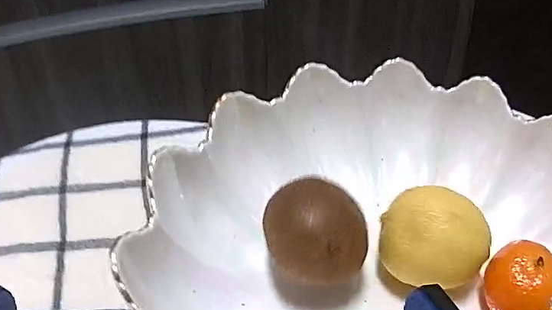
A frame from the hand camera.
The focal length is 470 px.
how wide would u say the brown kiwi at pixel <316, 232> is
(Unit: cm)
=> 5 cm
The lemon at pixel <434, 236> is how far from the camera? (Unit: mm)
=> 210 mm
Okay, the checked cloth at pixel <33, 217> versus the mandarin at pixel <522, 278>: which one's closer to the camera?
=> The mandarin
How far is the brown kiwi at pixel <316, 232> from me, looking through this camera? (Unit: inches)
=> 8 in
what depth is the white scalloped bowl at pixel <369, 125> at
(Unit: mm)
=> 303 mm
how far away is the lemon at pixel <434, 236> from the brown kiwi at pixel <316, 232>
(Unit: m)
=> 0.06 m
